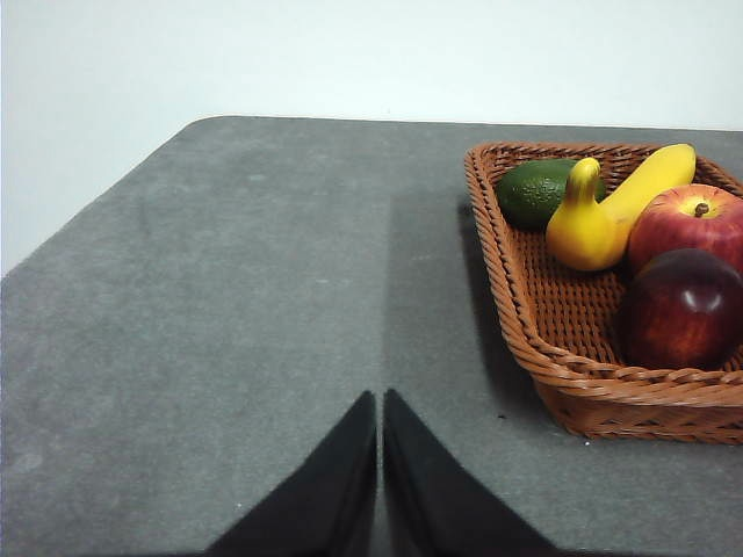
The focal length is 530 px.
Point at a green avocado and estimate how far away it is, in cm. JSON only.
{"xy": [535, 189], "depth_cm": 40.3}
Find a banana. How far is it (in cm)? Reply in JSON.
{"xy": [649, 180], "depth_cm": 37.6}
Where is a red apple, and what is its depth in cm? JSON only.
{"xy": [693, 221], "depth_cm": 30.7}
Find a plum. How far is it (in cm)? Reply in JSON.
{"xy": [680, 309], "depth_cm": 25.0}
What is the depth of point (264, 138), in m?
0.648
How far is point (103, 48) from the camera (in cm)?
66.2
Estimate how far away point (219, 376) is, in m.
0.296
